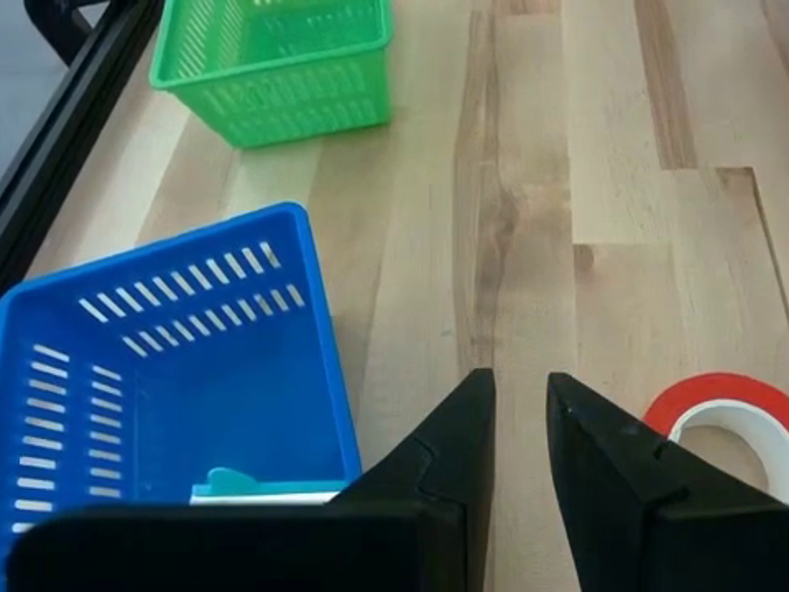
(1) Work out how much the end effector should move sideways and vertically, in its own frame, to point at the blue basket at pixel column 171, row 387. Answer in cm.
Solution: Shift 13.8 cm left and 5.6 cm down.
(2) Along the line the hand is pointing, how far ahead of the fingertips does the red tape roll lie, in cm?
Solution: About 7.0 cm.
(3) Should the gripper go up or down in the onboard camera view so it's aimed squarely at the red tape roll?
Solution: Down, as the camera sees it.
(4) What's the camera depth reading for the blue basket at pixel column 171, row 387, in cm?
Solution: Depth: 22.6 cm.
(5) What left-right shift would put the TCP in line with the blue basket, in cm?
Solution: 13.8 cm left, roughly.
